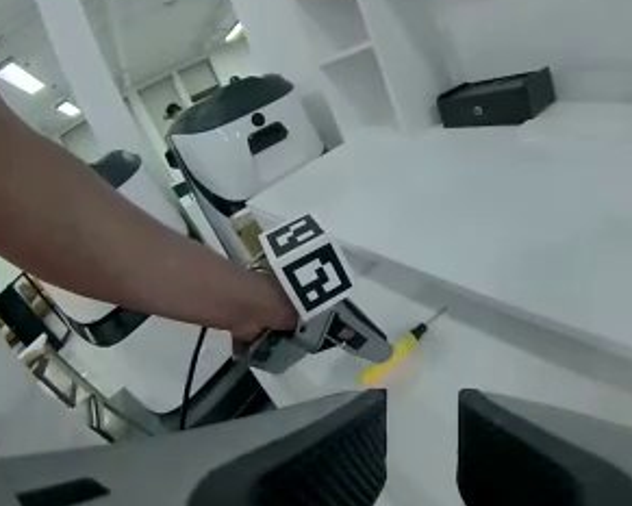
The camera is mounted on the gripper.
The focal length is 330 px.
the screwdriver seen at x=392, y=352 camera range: 40.1 centimetres
